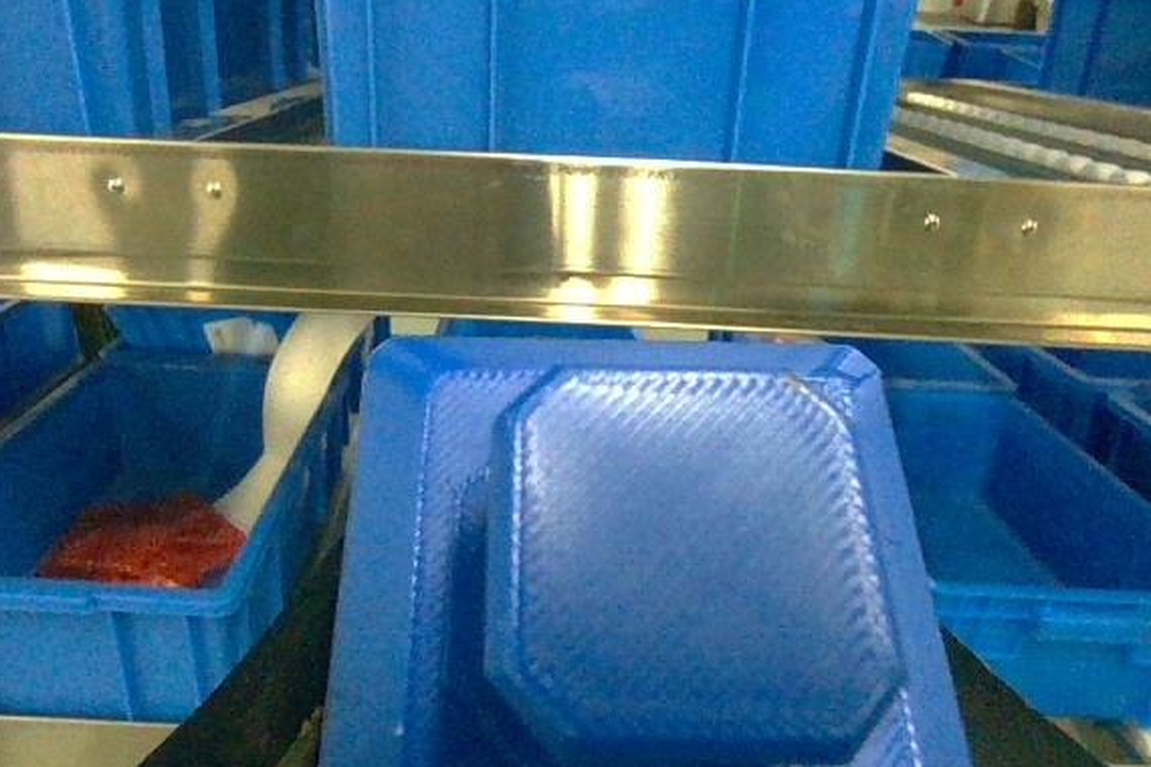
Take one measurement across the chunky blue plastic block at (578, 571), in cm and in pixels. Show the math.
Physical size ≈ 4.6 cm
Opposite edges: (344, 571), (921, 571)
Size in the image = 921 - 344 = 577 px
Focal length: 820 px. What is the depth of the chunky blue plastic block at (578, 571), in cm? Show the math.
Distance from the camera = focal length · physical size / size in the image = 820 · 4.6 / 577 = 6.5 cm
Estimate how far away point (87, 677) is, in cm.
70.6
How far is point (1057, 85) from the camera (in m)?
1.236
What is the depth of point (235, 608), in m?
0.670
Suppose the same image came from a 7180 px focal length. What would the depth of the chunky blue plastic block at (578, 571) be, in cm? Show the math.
Distance from the camera = focal length · physical size / size in the image = 7180 · 4.6 / 577 = 57.2 cm
